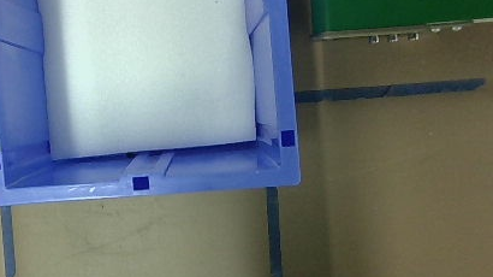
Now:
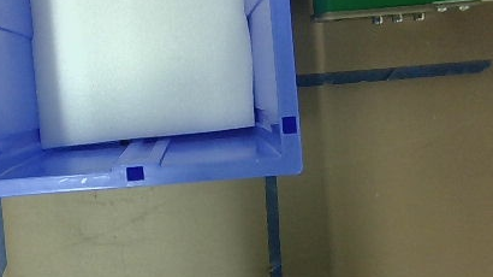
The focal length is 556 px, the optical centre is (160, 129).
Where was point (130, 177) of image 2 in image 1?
[136, 187]
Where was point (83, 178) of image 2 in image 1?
[91, 187]
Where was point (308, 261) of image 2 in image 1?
[308, 272]
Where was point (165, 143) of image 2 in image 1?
[170, 156]
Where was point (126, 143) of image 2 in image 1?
[133, 156]
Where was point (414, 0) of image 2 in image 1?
[408, 21]
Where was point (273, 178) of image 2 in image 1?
[274, 190]
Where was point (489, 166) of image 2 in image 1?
[484, 181]
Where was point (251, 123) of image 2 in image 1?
[253, 137]
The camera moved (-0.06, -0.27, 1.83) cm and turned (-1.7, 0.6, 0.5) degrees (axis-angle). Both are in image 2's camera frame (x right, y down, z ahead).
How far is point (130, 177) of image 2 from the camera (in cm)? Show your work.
In image 1: (136, 187)
Lens distortion: small
Without the rotation = (136, 187) rotated by (1.7, -0.6, -0.5) degrees = (131, 171)
Disparity in y = 171 − 177 = -6 px, too small to triangulate
Depth by eye ≈ 33.5 cm
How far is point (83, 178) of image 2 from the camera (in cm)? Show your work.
In image 1: (91, 187)
Lens distortion: small
Without the rotation = (91, 187) rotated by (1.7, -0.6, -0.5) degrees = (86, 171)
Disparity in y = 171 − 178 = -7 px, too small to triangulate
Depth by eye ≈ 33.9 cm
